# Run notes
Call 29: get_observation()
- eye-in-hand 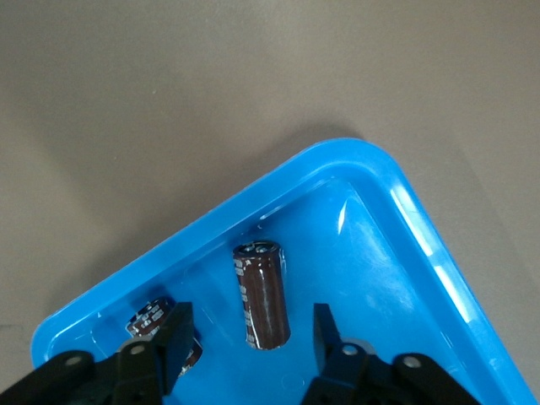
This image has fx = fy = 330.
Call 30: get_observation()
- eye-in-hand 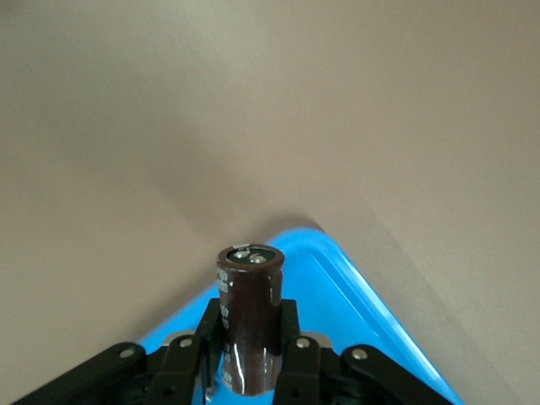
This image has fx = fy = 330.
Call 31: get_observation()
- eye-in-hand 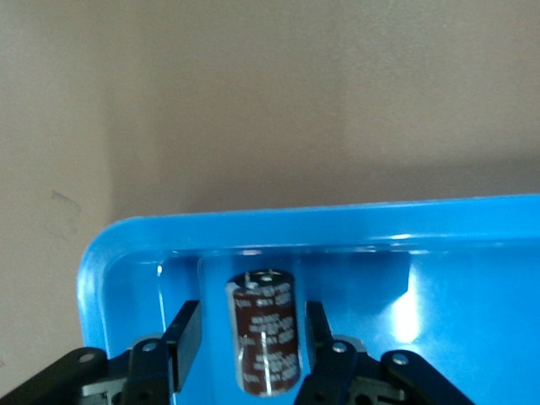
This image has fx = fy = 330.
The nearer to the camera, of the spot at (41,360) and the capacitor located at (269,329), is the capacitor located at (269,329).
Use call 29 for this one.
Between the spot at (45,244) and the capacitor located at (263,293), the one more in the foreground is the capacitor located at (263,293).
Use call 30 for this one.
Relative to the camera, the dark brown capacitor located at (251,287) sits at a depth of 5.2 inches.
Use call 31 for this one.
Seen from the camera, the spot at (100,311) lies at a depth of 5.7 inches.
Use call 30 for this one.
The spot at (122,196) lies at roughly 12.1 inches from the camera.
